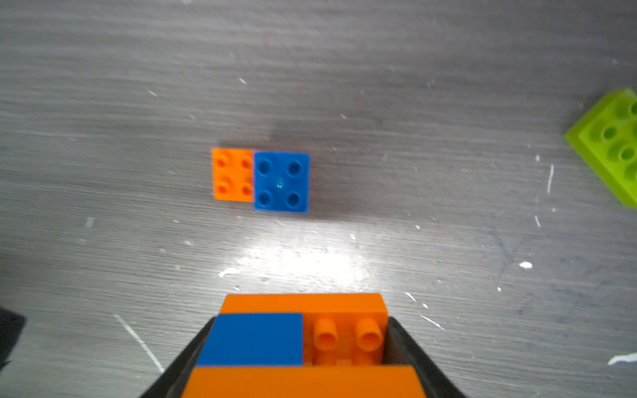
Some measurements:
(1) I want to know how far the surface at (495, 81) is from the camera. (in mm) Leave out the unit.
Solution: 131
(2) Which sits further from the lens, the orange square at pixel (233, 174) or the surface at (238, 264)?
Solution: surface at (238, 264)
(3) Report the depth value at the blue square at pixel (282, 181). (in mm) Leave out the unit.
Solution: 122
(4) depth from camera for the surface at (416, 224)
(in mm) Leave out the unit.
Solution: 152
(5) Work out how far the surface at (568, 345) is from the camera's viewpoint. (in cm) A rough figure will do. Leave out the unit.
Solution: 16
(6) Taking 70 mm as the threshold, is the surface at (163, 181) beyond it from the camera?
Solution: Yes.
